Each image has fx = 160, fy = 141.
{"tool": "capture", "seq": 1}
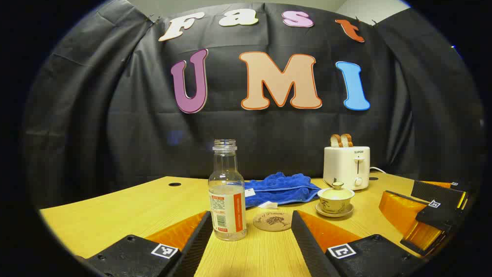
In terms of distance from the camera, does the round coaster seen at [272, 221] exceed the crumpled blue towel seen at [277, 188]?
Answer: no
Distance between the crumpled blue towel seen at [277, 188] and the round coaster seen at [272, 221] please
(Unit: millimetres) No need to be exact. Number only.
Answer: 141
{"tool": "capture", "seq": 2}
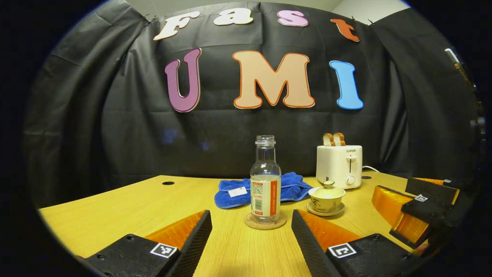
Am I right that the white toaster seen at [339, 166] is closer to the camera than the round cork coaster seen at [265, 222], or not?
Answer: no
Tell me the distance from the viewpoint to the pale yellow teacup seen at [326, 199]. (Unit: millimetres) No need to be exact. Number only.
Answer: 278
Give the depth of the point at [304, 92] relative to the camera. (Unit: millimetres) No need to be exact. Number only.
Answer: 632
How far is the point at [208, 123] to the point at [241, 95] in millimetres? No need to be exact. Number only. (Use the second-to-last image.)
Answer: 204
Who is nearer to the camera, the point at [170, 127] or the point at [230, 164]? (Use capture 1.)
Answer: point at [230, 164]
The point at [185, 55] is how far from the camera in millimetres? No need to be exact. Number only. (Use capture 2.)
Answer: 582
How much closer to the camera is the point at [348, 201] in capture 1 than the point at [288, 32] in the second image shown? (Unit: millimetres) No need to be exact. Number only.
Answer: 351
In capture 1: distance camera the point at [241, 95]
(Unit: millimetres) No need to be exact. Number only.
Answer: 674
